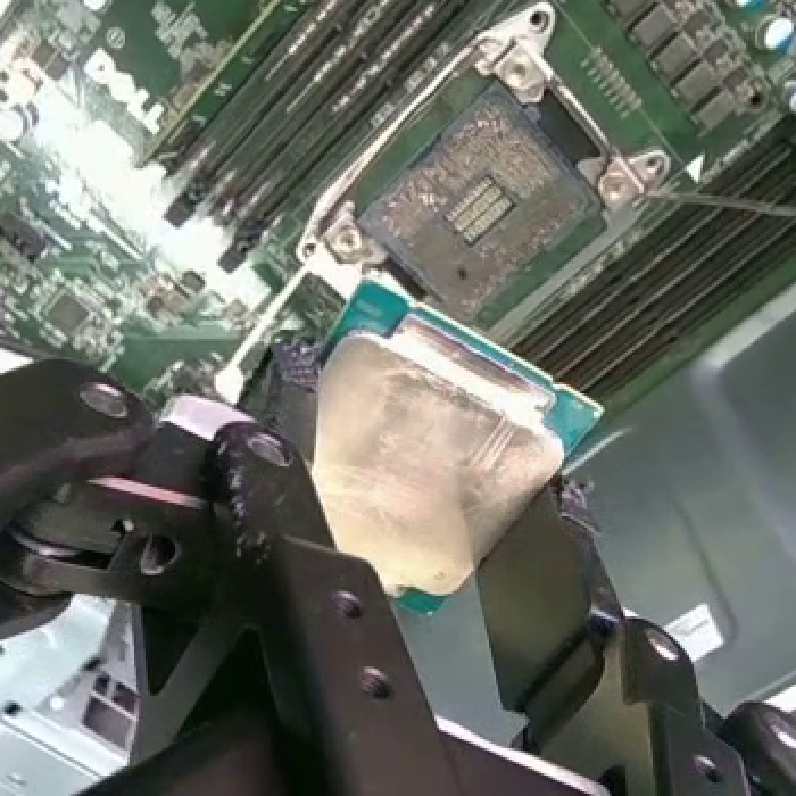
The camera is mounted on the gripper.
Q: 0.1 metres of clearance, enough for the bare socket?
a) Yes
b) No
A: a) Yes
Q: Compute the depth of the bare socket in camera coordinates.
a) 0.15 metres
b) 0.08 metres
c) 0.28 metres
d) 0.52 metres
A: c) 0.28 metres
